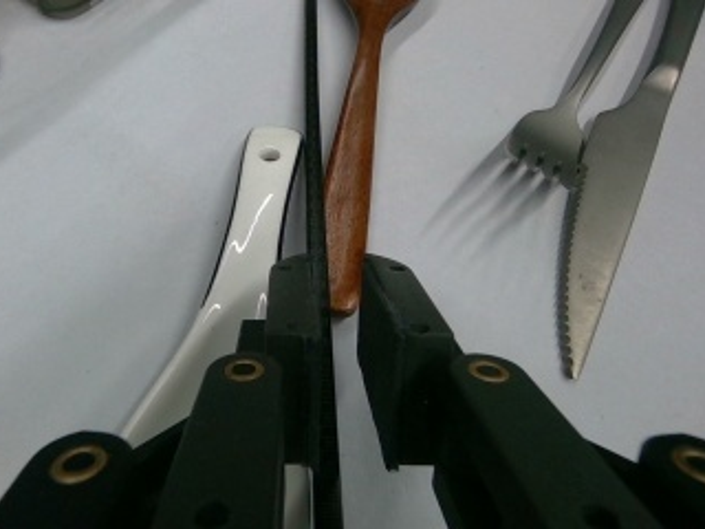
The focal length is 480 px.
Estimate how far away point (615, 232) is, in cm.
14.3
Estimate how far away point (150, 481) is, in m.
0.060
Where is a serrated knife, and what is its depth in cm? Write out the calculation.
Location: (620, 146)
Opposite edges: (583, 171), (642, 190)
Size in the image = √((642 − 583)² + (190 − 171)²) = 62 px
Real size ≈ 1.9 cm
Depth = focal length × real size / size in the image = 480 × 1.9 / 62 = 14.7 cm
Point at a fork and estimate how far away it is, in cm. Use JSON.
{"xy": [547, 137], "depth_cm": 15.9}
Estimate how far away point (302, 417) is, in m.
0.073
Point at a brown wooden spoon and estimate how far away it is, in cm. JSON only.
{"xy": [355, 124], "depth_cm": 15.0}
